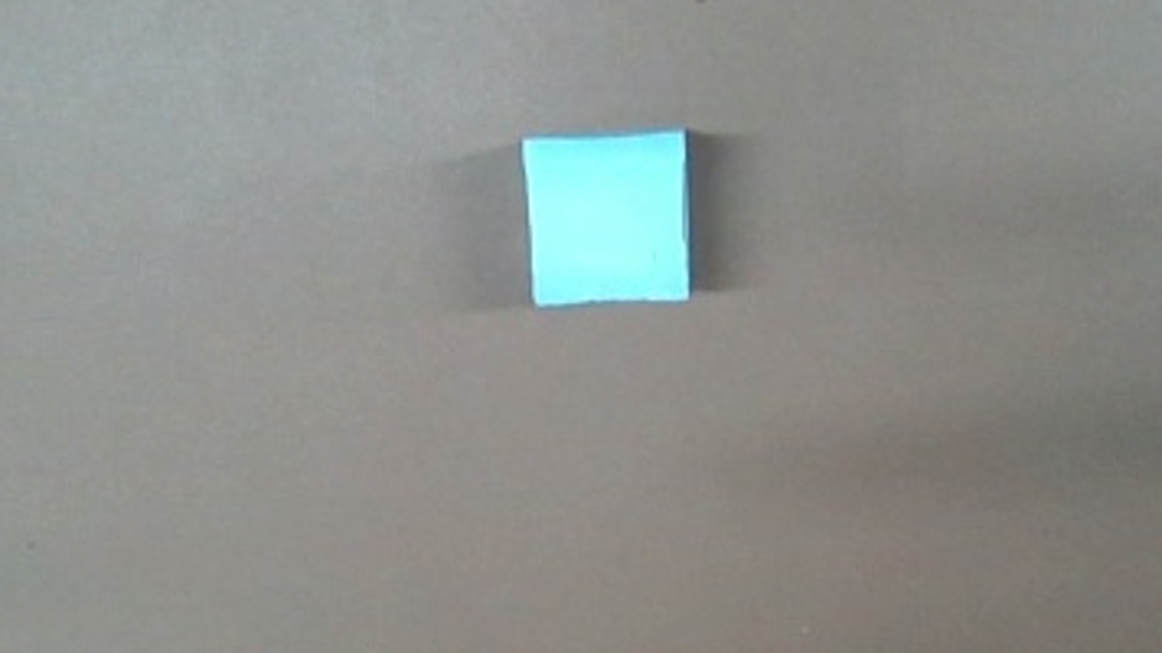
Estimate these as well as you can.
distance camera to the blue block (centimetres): 46.0
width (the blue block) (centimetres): 5.7
